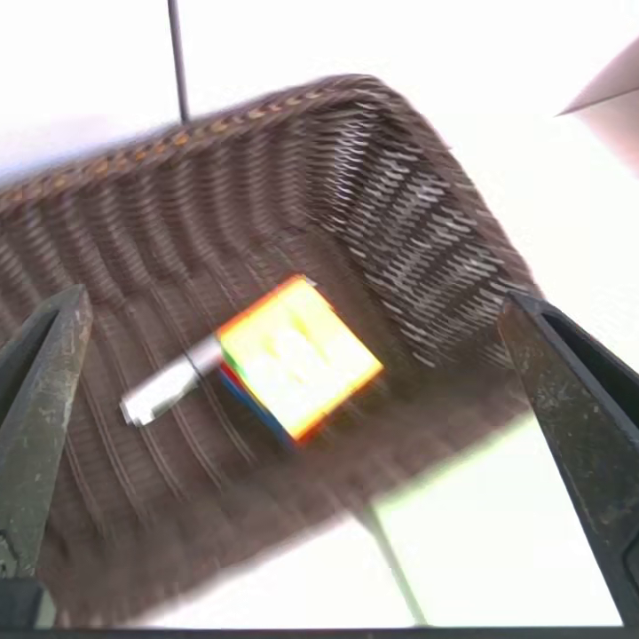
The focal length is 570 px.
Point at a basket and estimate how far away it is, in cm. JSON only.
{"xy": [310, 185], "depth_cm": 35.5}
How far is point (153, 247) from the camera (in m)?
0.342
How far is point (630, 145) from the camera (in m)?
0.430
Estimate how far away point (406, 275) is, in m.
0.329
